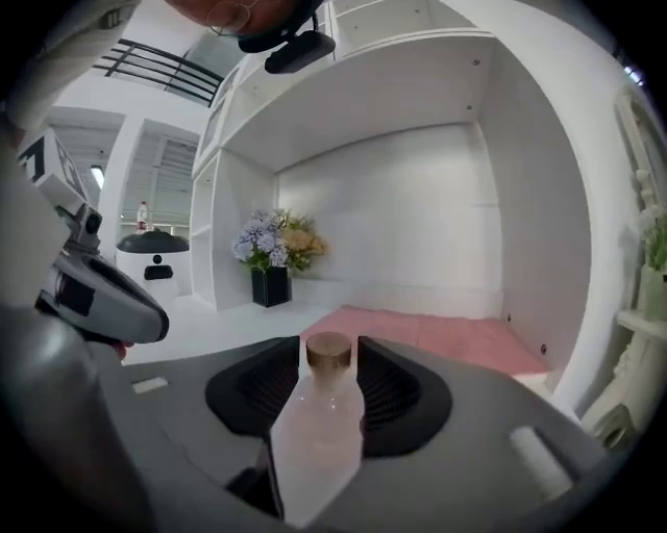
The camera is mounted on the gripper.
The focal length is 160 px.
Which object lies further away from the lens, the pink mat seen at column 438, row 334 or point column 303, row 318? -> point column 303, row 318
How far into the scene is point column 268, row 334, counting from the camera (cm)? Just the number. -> 29.3
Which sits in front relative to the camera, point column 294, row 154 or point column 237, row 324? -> point column 237, row 324
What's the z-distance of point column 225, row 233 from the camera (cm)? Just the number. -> 39.9
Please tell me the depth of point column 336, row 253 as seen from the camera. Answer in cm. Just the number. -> 44.6
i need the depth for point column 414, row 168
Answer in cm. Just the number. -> 32.8
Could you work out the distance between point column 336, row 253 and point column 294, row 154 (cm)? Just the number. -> 35.4
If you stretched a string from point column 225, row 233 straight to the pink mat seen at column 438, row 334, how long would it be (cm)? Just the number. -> 55.9
